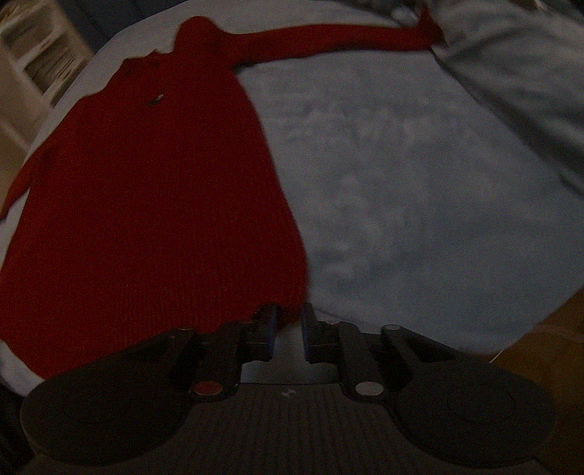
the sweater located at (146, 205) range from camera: 22.5 centimeters
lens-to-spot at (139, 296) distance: 18.0 centimeters
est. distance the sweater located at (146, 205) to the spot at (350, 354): 22.4 centimeters
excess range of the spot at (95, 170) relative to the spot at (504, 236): 6.7 centimeters
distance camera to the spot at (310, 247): 21.6 centimeters
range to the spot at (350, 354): 7.3 centimeters
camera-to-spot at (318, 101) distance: 29.1 centimeters
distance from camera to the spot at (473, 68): 23.9 centimeters
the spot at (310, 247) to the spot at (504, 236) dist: 17.8 centimeters
